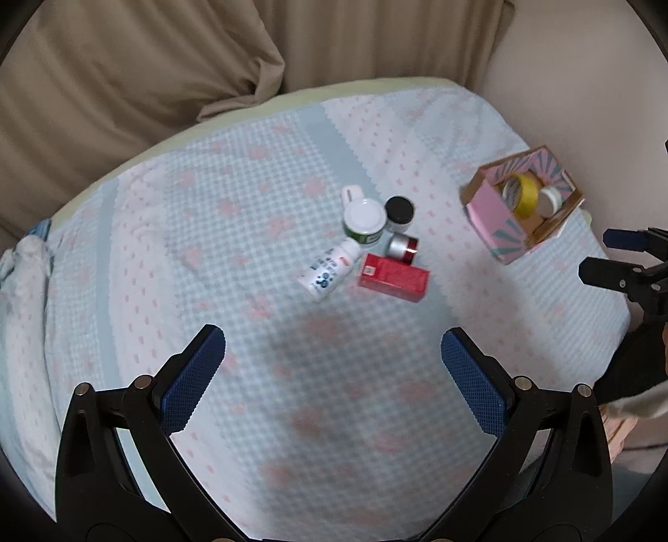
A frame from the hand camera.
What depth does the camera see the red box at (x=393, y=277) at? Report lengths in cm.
About 38.1 cm.

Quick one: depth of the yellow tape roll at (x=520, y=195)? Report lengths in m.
About 0.405 m.

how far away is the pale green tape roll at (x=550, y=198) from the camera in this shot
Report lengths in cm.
About 42.0 cm.

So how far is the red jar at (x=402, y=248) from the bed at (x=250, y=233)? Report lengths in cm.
About 26.5 cm.

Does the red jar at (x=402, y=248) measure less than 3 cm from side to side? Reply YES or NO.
NO.

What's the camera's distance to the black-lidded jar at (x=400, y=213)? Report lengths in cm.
About 42.7 cm.

